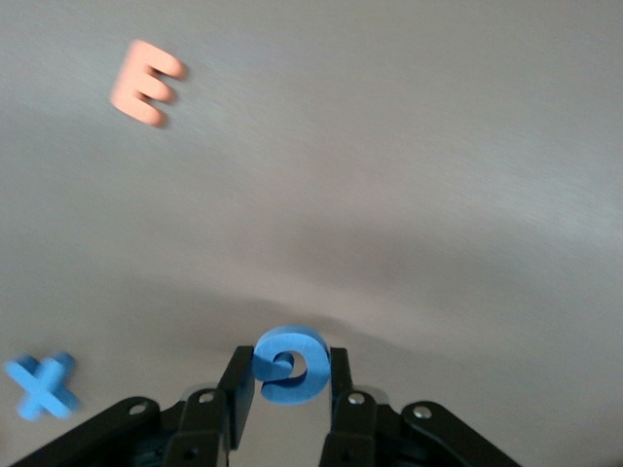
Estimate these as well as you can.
Jaw opening for the round blue letter? Tell me briefly.
Maybe 3.1 cm.
